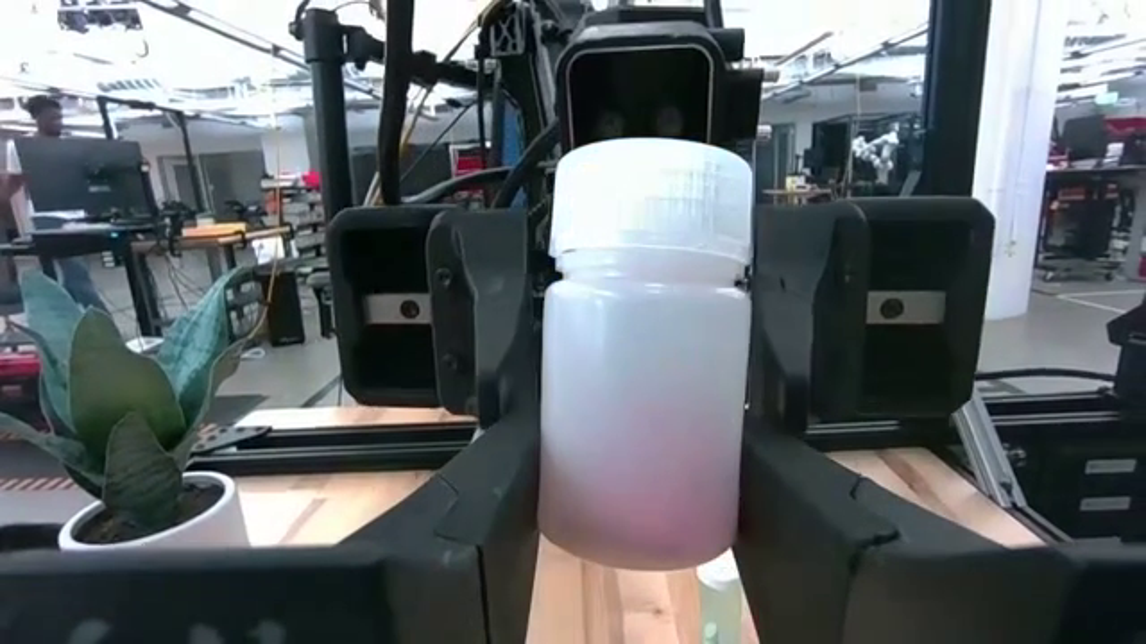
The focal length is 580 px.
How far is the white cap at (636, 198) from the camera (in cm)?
8.8
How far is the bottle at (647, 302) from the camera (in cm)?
8.3
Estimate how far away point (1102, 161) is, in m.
4.281
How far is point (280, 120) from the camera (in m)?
4.530
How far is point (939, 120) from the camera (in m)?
0.487
